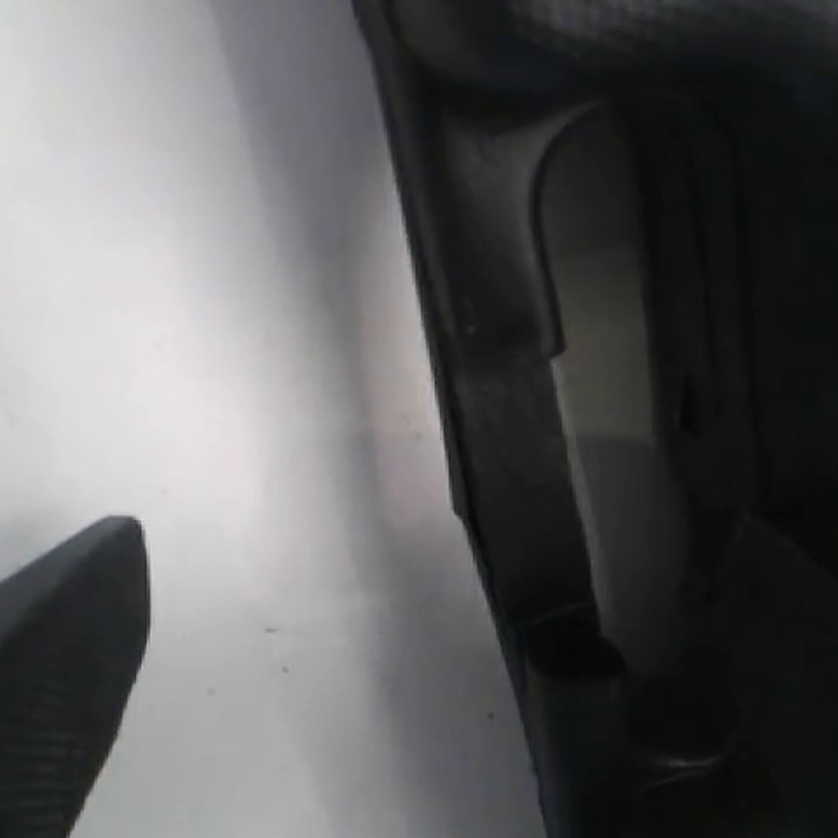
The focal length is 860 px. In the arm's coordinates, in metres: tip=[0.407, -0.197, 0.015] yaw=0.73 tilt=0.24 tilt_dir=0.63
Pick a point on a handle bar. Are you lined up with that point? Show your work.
Handle bar: at (493, 421)
Where the gripper would land: (399, 487)
Gap right in the image ≈ 0.006 m
Gap up in the image ≈ 0.027 m
Image right, in the arm's axes = (cos(yaw), sin(yaw)) = (cos(0.73), sin(0.73)) = (0.745, 0.667)
Image up, in the arm's axes = (-sin(yaw), cos(yaw)) = (-0.667, 0.745)
Move = gap right × image right + gap up × image up = 0.006 × (0.745, 0.667) + 0.027 × (-0.667, 0.745) = (-0.014, 0.024) m
Goal = tip + move = (0.407, -0.197) + (-0.014, 0.024) = (0.393, -0.173) m
Length of the move = √((-0.014)² + 0.024²) = 0.028 m
Lined up (within 0.02 m)? 0.028 ≥ 0.02, so no
